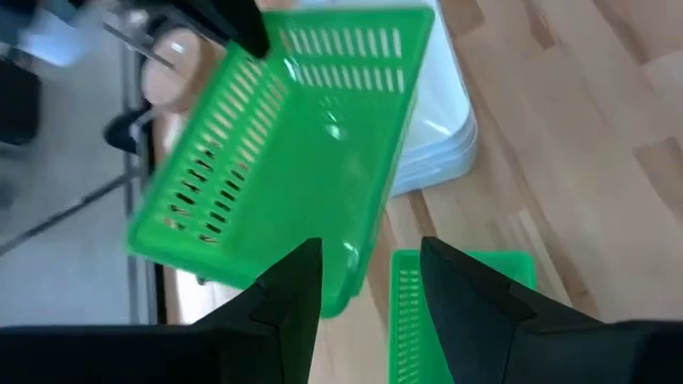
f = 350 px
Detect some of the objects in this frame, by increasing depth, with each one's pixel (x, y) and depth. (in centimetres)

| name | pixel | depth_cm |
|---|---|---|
| white plastic container | [460, 141] | 25.5 |
| white plastic container | [445, 170] | 31.1 |

